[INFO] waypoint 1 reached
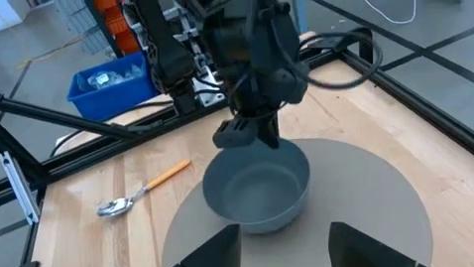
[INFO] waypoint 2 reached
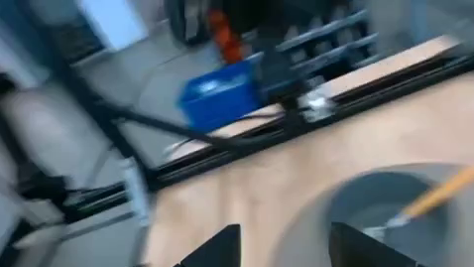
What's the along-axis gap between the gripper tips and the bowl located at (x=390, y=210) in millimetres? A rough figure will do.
324 mm
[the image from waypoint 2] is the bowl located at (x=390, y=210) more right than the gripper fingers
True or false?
True
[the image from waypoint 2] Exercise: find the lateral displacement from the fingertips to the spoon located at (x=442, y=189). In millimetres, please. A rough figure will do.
215 mm to the right
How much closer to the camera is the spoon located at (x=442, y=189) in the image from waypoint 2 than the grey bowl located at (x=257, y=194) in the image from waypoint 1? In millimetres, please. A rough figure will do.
131 mm
